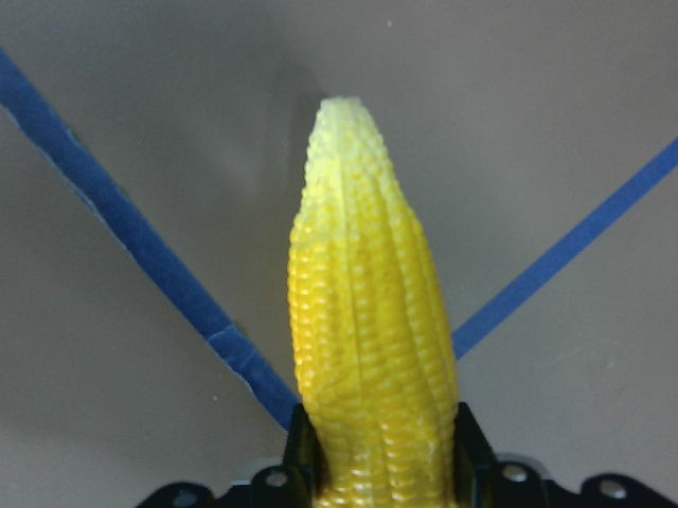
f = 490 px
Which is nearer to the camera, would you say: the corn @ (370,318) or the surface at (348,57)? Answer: corn @ (370,318)
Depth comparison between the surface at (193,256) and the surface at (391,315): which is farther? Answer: surface at (193,256)
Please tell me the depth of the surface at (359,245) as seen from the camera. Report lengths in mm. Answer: 125
